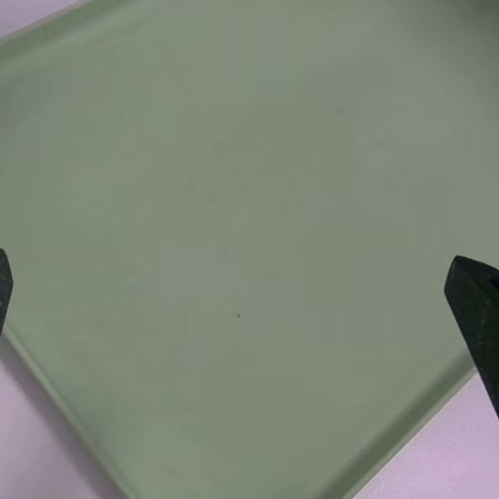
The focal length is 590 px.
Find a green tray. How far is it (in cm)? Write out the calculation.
Pixel: (232, 151)
Opposite edges: (91, 0), (465, 375)
Size in the image = √((465 − 91)² + (375 − 0)²) = 530 px
Actual size ≈ 27.4 cm
Distance = focal length × actual size / size in the image = 590 × 27.4 / 530 = 30.5 cm
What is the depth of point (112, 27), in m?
0.325
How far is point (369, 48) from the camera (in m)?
0.344
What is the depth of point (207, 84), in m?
0.318
